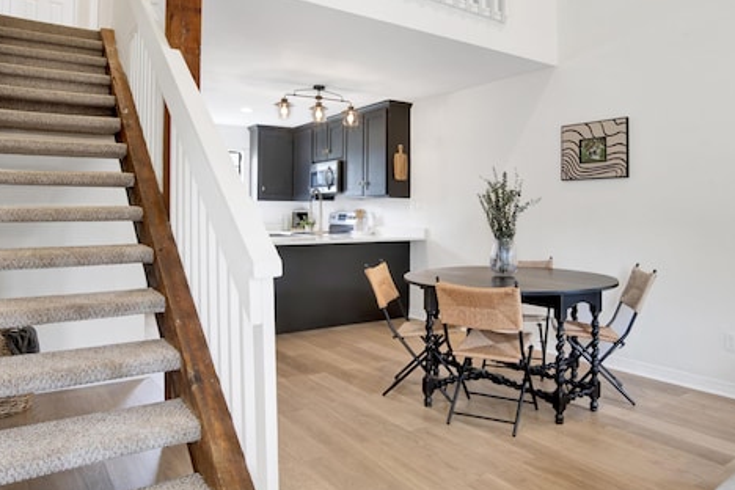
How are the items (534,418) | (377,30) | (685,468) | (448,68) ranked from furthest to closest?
(448,68)
(377,30)
(534,418)
(685,468)

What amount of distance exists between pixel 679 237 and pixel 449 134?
245cm

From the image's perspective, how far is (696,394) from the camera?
3.38m

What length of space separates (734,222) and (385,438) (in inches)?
99.6

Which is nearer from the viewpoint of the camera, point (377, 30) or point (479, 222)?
point (377, 30)

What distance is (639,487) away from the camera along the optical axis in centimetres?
221

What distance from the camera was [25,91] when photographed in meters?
3.15

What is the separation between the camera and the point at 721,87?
329 cm

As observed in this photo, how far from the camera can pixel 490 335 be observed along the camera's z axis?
10.3 feet

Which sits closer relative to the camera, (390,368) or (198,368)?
(198,368)

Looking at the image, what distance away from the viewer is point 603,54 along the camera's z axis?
12.9 ft

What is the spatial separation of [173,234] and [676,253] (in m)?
3.17

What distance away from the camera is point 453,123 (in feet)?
17.4

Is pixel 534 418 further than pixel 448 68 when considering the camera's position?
No

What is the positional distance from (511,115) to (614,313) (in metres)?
1.93

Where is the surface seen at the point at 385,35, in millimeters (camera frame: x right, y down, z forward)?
(127, -1444, 3666)

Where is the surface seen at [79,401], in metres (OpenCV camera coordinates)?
(-1.71, 0.93, 3.32)

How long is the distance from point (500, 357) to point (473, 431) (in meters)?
0.41

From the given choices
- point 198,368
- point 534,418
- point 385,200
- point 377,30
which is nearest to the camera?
point 198,368

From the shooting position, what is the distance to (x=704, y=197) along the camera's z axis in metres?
3.41

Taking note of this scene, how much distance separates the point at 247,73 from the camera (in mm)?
4741

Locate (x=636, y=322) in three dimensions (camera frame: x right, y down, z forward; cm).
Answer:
(196, 56, 385)

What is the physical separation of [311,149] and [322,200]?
69 cm
